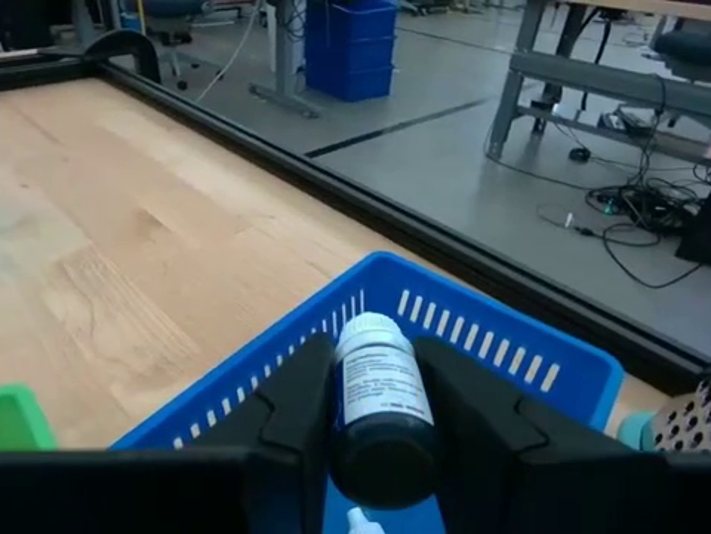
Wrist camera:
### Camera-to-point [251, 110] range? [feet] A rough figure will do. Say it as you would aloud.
Ten feet.

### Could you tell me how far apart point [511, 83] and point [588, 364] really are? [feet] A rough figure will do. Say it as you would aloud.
Nine feet.

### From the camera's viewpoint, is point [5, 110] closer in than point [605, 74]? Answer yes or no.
Yes.

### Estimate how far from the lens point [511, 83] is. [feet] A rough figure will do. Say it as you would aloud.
Eight feet.

